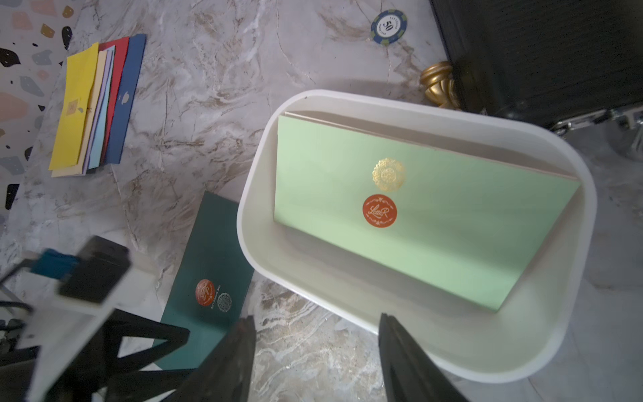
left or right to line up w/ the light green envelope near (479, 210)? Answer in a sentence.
In this image, the light green envelope near (479, 210) sits on the gripper's right.

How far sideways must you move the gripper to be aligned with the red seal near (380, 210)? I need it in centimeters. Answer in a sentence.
The lateral shift required before the jaws line up with the red seal near (380, 210) is 5.5 centimetres to the right.

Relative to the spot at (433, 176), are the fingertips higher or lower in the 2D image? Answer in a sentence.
The fingertips are lower in the 2D image.

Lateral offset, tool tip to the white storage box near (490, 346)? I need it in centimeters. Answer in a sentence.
Lining my fingers up with the white storage box near (490, 346) takes a sideways move of 12.2 centimetres to the right.

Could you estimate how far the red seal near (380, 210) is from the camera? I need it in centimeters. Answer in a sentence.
The camera depth at the red seal near (380, 210) is 19.9 centimetres.

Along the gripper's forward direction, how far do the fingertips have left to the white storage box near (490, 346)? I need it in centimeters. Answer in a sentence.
Ignoring sideways offset, the white storage box near (490, 346) is ahead of the fingertips along the gripper's axis by 3.8 centimetres.

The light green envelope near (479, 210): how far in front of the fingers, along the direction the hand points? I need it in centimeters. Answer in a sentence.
Along where the gripper points, the separation between its tips and the light green envelope near (479, 210) is 8.2 centimetres.

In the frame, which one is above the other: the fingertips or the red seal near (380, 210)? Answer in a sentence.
In the frame, the red seal near (380, 210) is above the fingertips.

